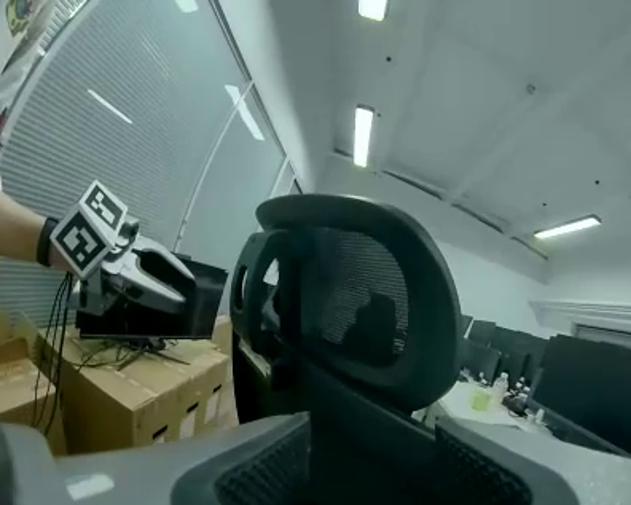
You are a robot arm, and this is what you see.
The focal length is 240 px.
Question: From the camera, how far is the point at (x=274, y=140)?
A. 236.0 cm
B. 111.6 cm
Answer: A

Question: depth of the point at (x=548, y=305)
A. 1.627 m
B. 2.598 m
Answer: B

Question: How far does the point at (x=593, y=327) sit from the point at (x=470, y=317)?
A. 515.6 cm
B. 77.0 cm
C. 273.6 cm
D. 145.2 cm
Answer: C

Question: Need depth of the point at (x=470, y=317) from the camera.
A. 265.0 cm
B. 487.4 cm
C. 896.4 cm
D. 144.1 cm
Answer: D

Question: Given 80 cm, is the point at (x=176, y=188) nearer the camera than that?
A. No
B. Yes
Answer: A

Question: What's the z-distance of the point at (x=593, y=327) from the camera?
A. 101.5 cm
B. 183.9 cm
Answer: B

